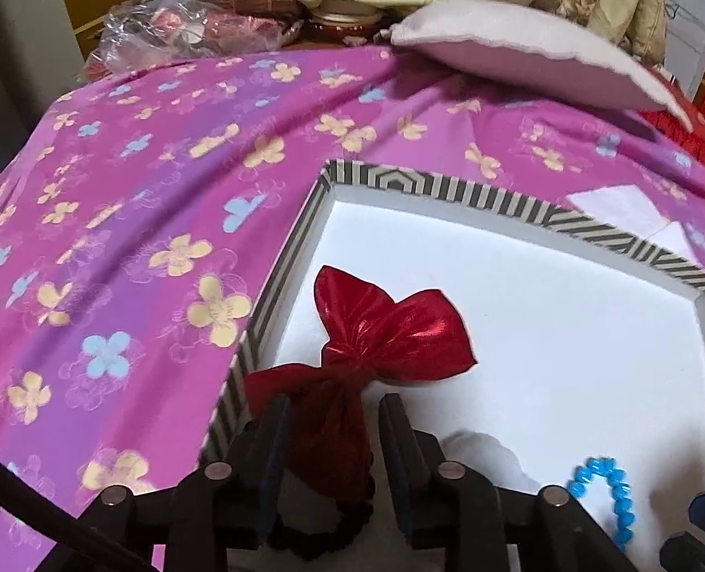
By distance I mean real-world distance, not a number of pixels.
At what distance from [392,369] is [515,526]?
9.5 cm

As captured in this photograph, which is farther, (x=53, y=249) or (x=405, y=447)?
(x=53, y=249)

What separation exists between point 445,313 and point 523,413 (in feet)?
0.22

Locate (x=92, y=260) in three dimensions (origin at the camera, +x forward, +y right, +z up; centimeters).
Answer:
(19.8, -18.2, 2.2)

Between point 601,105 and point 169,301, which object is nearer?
point 169,301

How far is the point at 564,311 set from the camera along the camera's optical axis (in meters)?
0.19

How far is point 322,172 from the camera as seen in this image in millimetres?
205

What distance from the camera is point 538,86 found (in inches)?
13.01

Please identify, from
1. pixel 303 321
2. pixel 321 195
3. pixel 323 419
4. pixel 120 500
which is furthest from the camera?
pixel 321 195

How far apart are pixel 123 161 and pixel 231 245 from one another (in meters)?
0.22

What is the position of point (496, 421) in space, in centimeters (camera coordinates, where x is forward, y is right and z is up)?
(15.5, 7.2, -6.6)

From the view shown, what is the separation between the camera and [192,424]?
155 millimetres

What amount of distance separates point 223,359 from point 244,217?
104 millimetres

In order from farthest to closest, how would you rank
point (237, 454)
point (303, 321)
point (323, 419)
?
point (303, 321) → point (323, 419) → point (237, 454)

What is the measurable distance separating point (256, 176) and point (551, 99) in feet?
1.18

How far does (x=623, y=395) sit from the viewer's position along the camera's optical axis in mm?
158

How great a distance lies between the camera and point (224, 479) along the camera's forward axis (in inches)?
2.70

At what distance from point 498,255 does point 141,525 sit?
8.86 inches

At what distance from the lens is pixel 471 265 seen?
209 mm

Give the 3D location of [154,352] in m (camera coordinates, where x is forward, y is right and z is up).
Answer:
(0.165, -0.106, -0.034)

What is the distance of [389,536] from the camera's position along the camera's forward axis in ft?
0.41

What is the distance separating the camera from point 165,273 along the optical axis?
20.9 cm
